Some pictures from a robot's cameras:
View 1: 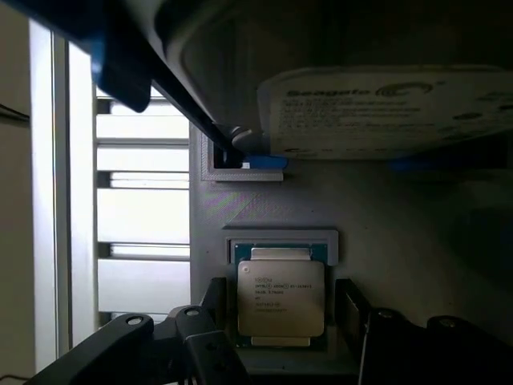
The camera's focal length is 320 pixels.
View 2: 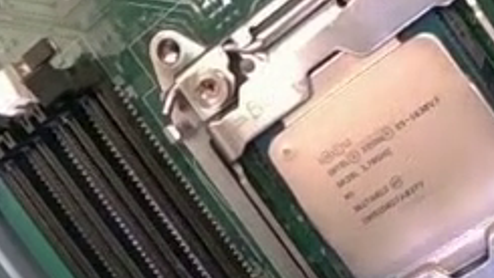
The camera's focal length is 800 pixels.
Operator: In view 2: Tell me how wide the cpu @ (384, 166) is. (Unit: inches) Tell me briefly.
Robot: roughly 1.7 inches
